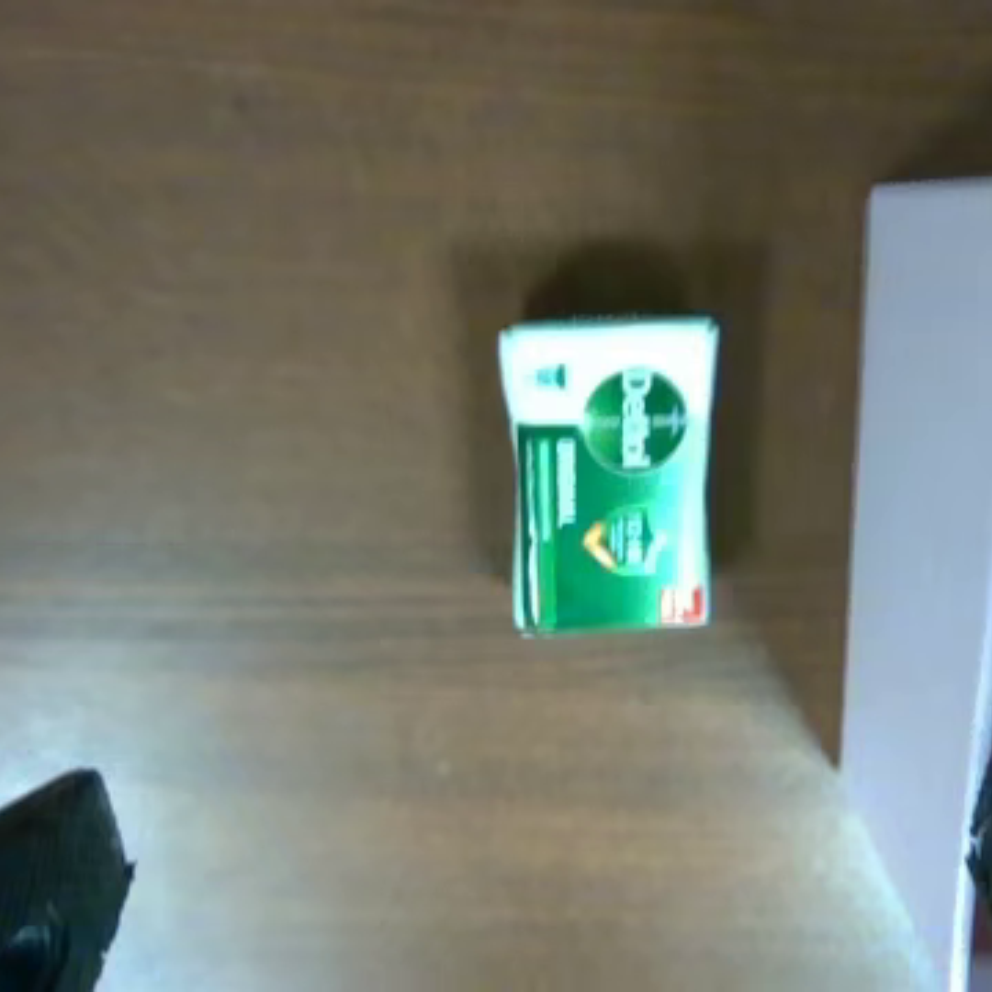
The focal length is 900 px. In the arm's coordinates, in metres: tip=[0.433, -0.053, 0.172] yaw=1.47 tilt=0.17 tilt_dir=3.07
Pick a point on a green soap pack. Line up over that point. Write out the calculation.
Green soap pack: pixel (607, 381)
Spot straight below the gripper: (560, 467)
Gap right in the picture ~ 0.012 m
Gap up in the picture ~ 0.023 m
Picture right, in the arm's axes = (cos(yaw), sin(yaw)) = (cos(1.47), sin(1.47)) = (0.101, 0.995)
Picture up, in the arm's axes = (-sin(yaw), cos(yaw)) = (-0.995, 0.101)
Move = gap right * picture right + gap up * picture up = 0.012 * (0.101, 0.995) + 0.023 * (-0.995, 0.101) = (-0.022, 0.014) m
New position = tip + move = (0.433, -0.053) + (-0.022, 0.014) = (0.411, -0.039) m
Length of the move = sqrt((-0.022)**2 + 0.014**2) = 0.026 m
Lined up already (within 0.02 m)? 0.026 >= 0.02, so no
